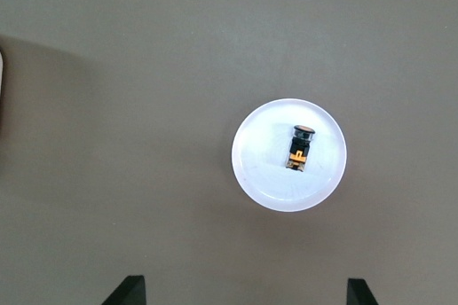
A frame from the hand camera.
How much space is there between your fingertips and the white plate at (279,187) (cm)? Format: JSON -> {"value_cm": 42}
